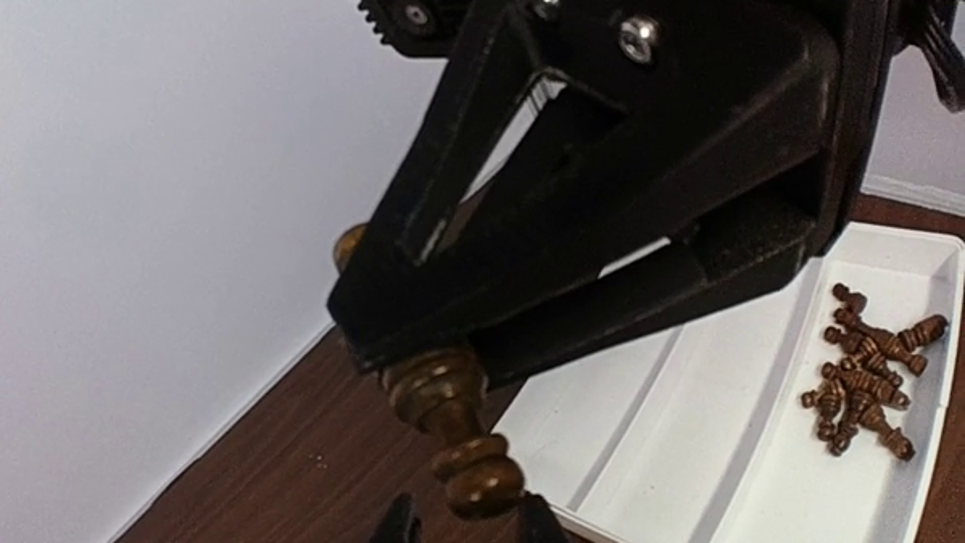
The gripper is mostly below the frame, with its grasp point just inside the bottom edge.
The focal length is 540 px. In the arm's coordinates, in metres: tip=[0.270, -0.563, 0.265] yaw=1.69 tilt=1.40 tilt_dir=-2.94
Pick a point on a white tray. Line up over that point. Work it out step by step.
White tray: pixel (672, 450)
Going straight down, the gripper lands: below the image
Offset right in the image: about 0.038 m
Offset up in the image: about 0.136 m
Image right, in the arm's axes = (cos(yaw), sin(yaw)) = (cos(1.69), sin(1.69)) = (-0.119, 0.993)
Image up, in the arm's axes = (-sin(yaw), cos(yaw)) = (-0.993, -0.119)
Move = offset right * image right + offset up * image up = 0.038 * (-0.119, 0.993) + 0.136 * (-0.993, -0.119) = (-0.140, 0.022) m
New position = tip + move = (0.270, -0.563) + (-0.140, 0.022) = (0.130, -0.541) m
Distance to move = sqrt((-0.140)^2 + 0.022^2) = 0.142 m
Already lined up (within 0.02 m)? 0.142 >= 0.02, so no
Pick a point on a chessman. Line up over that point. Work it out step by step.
Chessman: pixel (859, 389)
Going straight down, the gripper lands: below the image
Offset right in the image: about 0.166 m
Offset up in the image: about 0.122 m
Image right, in the arm's axes = (cos(yaw), sin(yaw)) = (cos(1.69), sin(1.69)) = (-0.119, 0.993)
Image up, in the arm's axes = (-sin(yaw), cos(yaw)) = (-0.993, -0.119)
Move = offset right * image right + offset up * image up = 0.166 * (-0.119, 0.993) + 0.122 * (-0.993, -0.119) = (-0.141, 0.150) m
New position = tip + move = (0.270, -0.563) + (-0.141, 0.150) = (0.129, -0.413) m
Distance to move = sqrt((-0.141)^2 + 0.150^2) = 0.206 m
Already lined up (within 0.02 m)? 0.206 >= 0.02, so no
